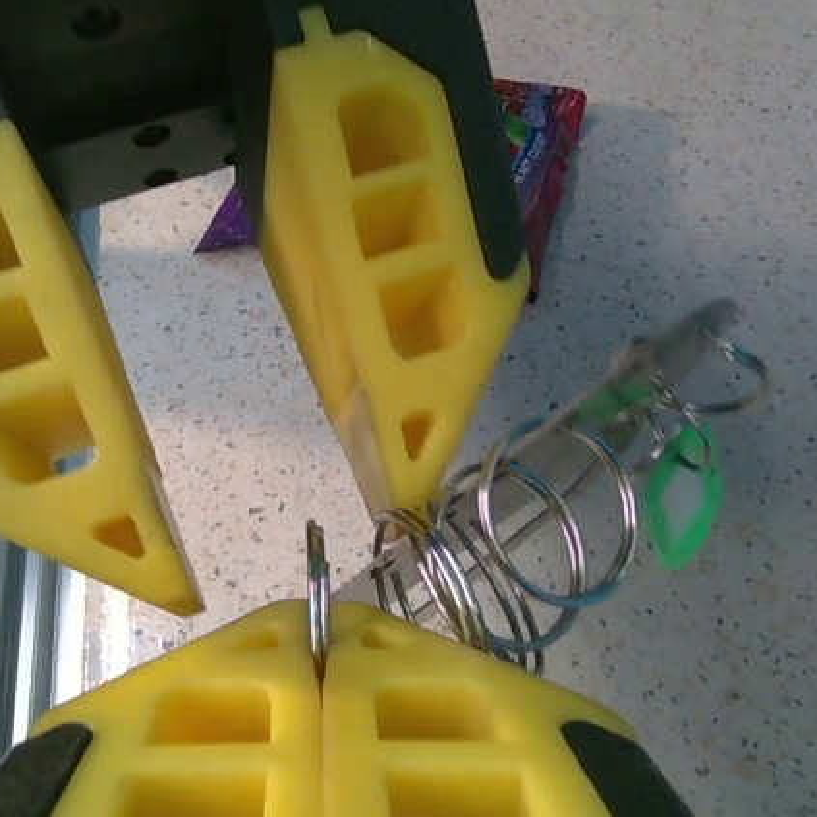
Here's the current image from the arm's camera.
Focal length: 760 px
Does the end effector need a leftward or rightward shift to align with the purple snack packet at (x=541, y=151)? The answer is right.
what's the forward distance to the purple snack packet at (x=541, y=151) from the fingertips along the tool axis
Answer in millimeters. The purple snack packet at (x=541, y=151) is 290 millimeters ahead.
